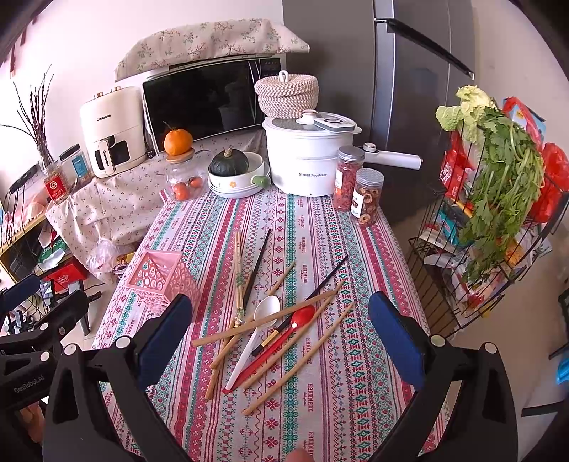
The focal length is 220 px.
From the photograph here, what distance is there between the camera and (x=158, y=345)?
2.87 inches

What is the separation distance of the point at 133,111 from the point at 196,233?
510mm

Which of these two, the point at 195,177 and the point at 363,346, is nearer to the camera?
the point at 363,346

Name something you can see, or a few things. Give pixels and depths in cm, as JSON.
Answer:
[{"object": "white pot", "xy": [306, 158], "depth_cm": 46.4}, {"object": "squash", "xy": [229, 163], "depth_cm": 52.1}, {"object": "red spoon", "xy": [286, 336], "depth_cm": 29.8}, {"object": "white spoon", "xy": [258, 329], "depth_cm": 30.4}]

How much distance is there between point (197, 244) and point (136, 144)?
0.471 meters

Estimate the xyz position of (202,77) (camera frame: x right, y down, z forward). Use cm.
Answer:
(-23.4, -47.0, 49.9)

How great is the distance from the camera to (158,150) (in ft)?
1.878

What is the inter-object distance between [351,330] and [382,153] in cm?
45.4

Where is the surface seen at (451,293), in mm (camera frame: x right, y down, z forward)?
(416, 141, 399)

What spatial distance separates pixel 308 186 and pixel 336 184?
0.070 m

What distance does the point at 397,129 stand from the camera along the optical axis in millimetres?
549

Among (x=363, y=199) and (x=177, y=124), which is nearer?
(x=363, y=199)

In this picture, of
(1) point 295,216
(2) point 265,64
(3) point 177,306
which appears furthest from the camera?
(2) point 265,64

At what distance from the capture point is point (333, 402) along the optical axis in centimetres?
21.5

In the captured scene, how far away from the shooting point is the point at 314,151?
1.469 ft

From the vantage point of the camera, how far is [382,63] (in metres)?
0.426

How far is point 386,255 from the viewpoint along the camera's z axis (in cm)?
40.0

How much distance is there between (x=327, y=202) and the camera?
538 millimetres
